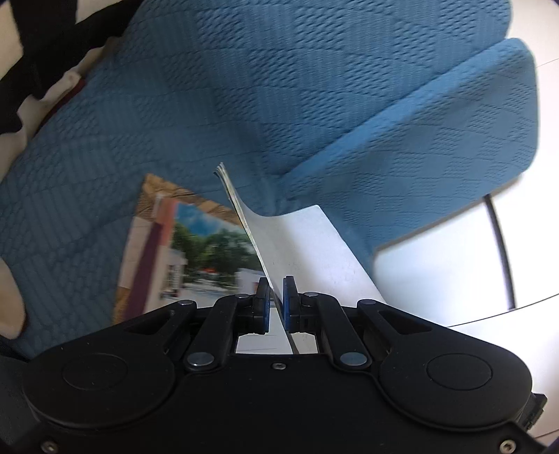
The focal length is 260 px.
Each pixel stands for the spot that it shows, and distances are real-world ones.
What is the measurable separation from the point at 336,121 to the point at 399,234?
369 millimetres

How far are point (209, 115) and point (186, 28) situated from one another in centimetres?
14.2

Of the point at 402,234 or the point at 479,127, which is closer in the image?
the point at 479,127

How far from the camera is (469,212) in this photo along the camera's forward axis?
0.57 meters

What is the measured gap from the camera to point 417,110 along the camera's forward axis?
0.30 meters

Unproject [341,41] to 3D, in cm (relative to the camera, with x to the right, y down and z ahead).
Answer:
(8.1, -22.7, 26.5)

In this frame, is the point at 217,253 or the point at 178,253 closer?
the point at 178,253

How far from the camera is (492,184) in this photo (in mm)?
434

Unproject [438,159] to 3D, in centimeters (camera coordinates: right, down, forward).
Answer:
(28.6, -10.8, 39.0)

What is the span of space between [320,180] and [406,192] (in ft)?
0.61

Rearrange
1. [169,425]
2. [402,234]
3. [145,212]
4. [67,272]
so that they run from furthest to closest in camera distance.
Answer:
1. [402,234]
2. [145,212]
3. [67,272]
4. [169,425]

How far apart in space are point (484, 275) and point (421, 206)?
26.5cm

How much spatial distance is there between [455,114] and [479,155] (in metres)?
0.14

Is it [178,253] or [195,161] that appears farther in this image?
[195,161]

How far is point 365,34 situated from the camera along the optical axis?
25.3cm

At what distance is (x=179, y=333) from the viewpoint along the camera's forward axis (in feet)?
0.24

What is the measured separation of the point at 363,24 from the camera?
24.3 centimetres

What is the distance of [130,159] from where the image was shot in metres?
0.26

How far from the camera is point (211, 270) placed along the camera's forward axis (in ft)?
0.80

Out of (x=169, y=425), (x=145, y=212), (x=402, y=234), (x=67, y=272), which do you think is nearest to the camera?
(x=169, y=425)

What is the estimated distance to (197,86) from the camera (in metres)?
0.32

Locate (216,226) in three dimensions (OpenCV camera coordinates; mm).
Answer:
(-63, 6, 263)

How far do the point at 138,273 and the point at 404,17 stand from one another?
42.4cm
